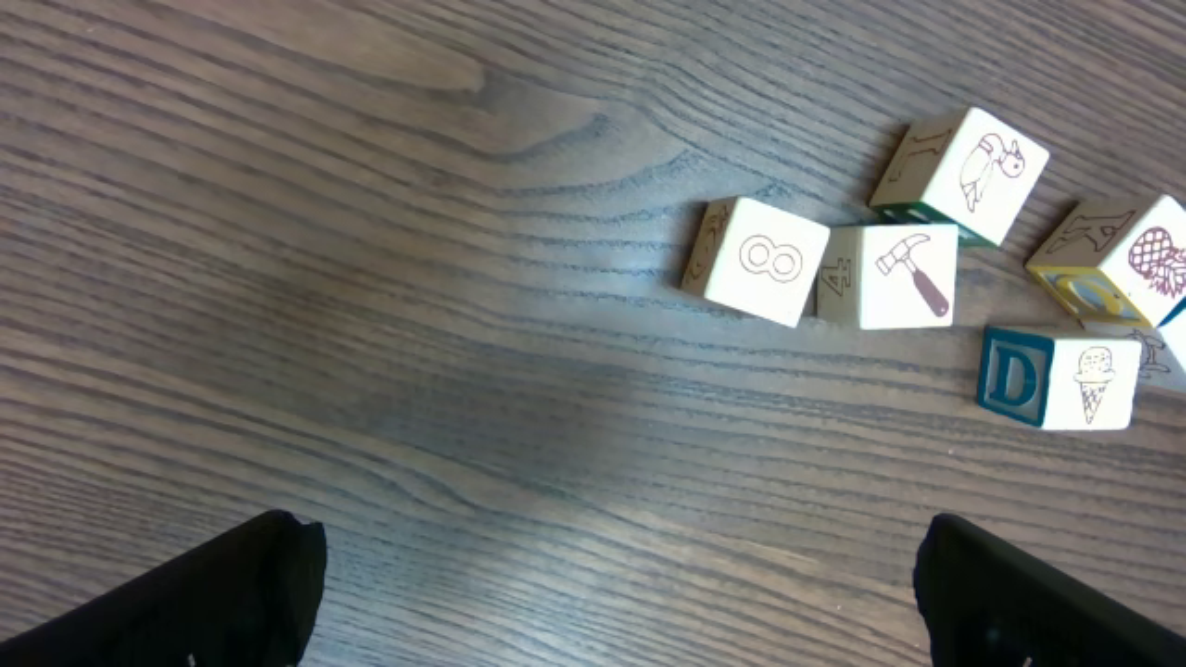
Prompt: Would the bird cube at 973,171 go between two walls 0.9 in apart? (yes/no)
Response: no

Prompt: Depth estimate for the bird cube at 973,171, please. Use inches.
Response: 6.8 in.

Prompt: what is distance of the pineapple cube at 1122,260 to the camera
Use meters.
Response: Depth: 0.181 m.

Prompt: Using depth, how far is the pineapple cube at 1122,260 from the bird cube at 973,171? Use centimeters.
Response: It comes to 5.7 cm.

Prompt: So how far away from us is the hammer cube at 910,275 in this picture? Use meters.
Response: 0.174 m, roughly.

